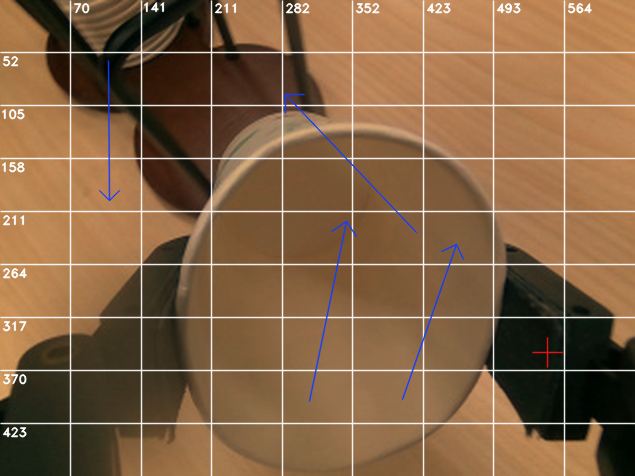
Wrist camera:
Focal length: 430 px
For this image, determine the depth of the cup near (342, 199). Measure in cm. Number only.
13.8
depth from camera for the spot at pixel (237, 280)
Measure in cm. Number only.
11.9
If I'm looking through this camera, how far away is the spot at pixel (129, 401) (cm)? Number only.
6.7
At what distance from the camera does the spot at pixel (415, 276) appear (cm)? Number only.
10.6
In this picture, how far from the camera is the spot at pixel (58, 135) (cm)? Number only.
25.5
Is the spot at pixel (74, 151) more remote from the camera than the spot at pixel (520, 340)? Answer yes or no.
yes
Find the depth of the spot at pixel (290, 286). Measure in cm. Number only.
13.4
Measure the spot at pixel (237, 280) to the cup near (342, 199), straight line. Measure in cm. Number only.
4.3
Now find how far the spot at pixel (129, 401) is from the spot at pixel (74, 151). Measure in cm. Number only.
23.1
